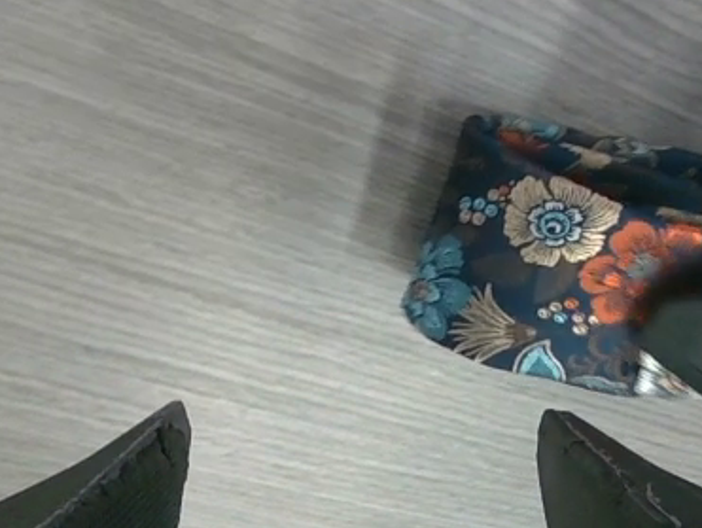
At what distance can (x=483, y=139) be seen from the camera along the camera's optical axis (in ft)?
0.610

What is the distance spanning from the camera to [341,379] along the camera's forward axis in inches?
9.07

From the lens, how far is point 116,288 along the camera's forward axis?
21.0cm

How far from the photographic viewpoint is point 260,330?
8.69 inches

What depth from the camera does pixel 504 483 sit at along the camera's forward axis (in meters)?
0.254

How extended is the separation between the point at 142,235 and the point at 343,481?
0.103 metres

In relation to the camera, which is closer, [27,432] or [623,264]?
[623,264]

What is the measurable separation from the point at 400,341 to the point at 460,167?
65 millimetres

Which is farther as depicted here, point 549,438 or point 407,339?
point 407,339

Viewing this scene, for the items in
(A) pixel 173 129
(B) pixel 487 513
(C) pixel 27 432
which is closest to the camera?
(A) pixel 173 129

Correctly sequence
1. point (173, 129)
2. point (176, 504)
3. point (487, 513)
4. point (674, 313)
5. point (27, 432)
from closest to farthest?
point (176, 504)
point (674, 313)
point (173, 129)
point (27, 432)
point (487, 513)

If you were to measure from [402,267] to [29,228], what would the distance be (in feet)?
0.336

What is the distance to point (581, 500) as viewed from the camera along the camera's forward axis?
0.114 metres

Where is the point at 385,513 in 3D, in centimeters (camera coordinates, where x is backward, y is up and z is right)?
(-25.0, -8.6, 1.2)

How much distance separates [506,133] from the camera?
20.1 centimetres

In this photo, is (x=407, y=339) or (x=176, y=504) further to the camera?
(x=407, y=339)

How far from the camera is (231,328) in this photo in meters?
0.219

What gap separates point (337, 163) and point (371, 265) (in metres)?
0.032

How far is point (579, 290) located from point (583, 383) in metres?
0.026

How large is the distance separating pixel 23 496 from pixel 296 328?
13.0cm

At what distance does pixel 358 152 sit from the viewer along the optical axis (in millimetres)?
207

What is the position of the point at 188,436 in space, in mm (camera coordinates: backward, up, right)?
(-146, -34, -32)

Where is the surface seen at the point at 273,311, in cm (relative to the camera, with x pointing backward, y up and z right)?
(-21.9, -1.4, -2.3)
